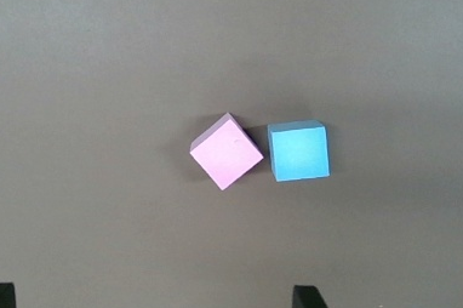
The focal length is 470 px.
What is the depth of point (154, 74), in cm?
59.5
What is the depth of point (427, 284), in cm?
62.6
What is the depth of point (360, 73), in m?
0.582
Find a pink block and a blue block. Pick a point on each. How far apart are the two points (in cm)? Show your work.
Pink block: at (223, 150), depth ≈ 54.7 cm
Blue block: at (298, 142), depth ≈ 54.1 cm
Difference across the image ≈ 8.7 cm
Depth difference = 54.7 - 54.1 = 0.6 cm
Distance = sqrt(difference across the image^2 + depth difference^2) = sqrt(8.7^2 + 0.6^2) = 8.7 cm
